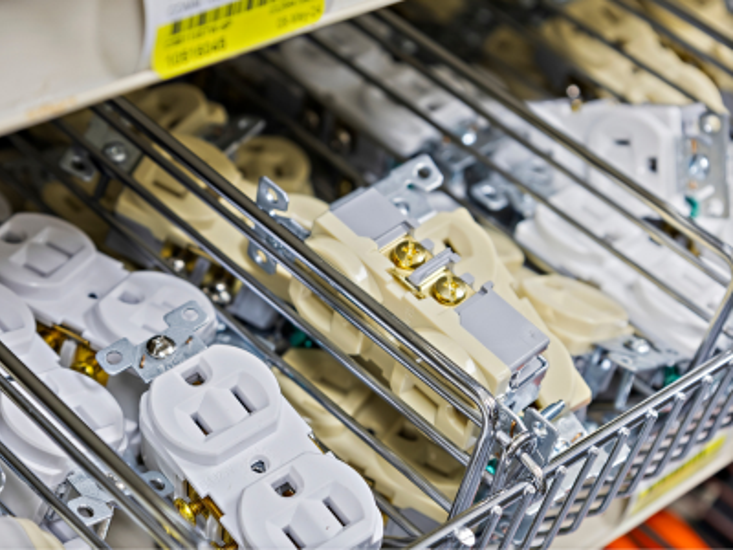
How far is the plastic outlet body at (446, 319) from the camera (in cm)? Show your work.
Endpoints: (322, 212), (567, 413)
Real span ≈ 8.3 cm
Apparent span = √((567 - 322)² + (413 - 212)²) = 317 px
Focal length ≈ 1890 px
Depth = focal length × real span / apparent span = 1890 × 8.3 / 317 = 49.5 cm
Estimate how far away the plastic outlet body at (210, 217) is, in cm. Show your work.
Endpoints: (119, 196), (290, 279)
Real span ≈ 5.4 cm
Apparent span = √((290 - 119)² + (279 - 196)²) = 190 px
Depth = focal length × real span / apparent span = 1890 × 5.4 / 190 = 53.7 cm
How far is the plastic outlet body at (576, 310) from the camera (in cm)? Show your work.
Endpoints: (527, 276), (590, 349)
Real span ≈ 2.7 cm
Apparent span = √((590 - 527)² + (349 - 276)²) = 96 px
Depth = focal length × real span / apparent span = 1890 × 2.7 / 96 = 53.2 cm
